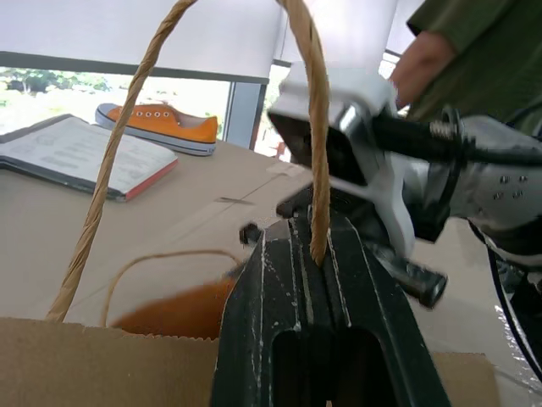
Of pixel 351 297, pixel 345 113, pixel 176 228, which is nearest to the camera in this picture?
pixel 351 297

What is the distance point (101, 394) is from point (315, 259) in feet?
0.193

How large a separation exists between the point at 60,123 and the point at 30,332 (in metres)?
0.579

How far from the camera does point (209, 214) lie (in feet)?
1.498

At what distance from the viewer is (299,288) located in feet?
0.207

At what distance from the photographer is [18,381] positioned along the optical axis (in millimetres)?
74

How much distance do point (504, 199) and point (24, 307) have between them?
35.7 cm

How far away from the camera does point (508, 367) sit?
0.990 ft

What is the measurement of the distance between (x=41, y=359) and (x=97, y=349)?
0.041ft

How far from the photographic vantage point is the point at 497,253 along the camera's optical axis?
282mm

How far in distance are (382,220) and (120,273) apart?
24.7 cm

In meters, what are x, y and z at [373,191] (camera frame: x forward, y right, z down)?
(0.171, 0.051, -0.006)

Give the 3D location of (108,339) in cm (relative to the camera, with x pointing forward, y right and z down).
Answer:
(8.3, -4.1, 3.5)

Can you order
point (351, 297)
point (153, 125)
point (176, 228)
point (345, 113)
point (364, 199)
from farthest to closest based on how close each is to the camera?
point (153, 125)
point (176, 228)
point (364, 199)
point (345, 113)
point (351, 297)

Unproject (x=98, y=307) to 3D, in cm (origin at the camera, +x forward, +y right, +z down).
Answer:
(26.9, -14.1, 8.5)

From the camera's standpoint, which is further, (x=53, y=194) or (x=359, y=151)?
(x=53, y=194)

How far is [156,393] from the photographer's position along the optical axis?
0.077 metres

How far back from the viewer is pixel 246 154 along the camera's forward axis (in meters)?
0.742

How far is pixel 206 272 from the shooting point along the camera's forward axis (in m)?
0.338

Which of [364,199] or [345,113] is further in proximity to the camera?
[364,199]

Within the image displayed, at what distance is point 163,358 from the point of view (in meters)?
0.081

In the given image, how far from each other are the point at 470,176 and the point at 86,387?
211mm

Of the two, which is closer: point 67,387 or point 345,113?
point 67,387
